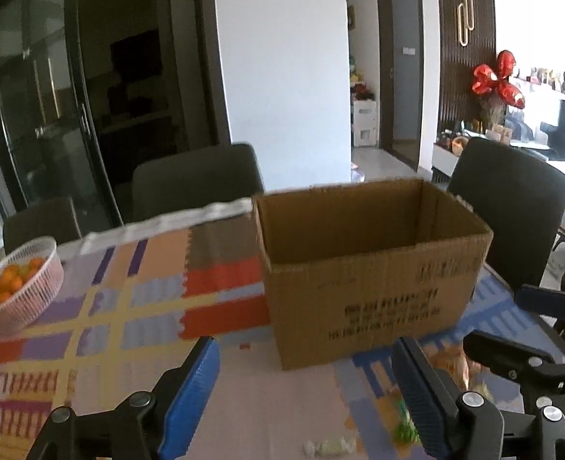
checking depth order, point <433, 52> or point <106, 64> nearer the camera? Point <433, 52>.
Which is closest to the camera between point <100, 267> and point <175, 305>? Point <175, 305>.
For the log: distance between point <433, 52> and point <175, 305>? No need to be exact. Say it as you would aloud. One hundred seven inches.
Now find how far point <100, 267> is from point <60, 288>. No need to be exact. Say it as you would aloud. Four inches.
